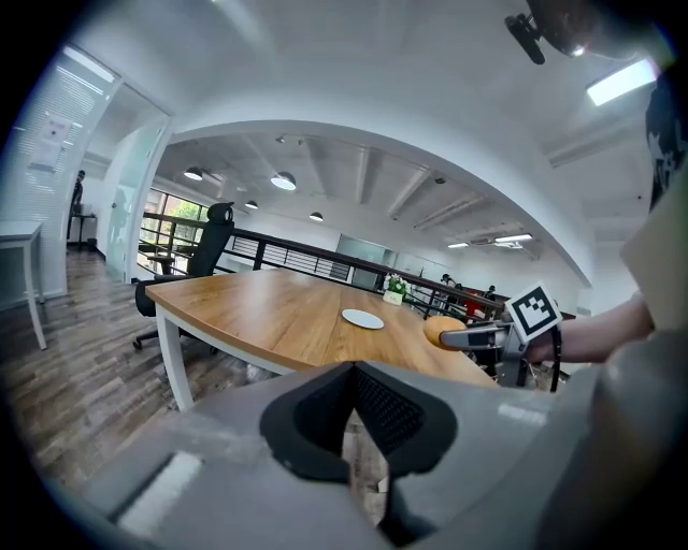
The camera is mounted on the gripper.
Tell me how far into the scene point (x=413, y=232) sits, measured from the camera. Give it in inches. 205 in
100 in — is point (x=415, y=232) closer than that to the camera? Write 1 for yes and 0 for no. 0
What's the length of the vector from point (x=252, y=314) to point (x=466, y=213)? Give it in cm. 499 cm
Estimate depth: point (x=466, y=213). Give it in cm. 356 cm
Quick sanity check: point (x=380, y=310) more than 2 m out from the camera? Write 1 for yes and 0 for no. 0
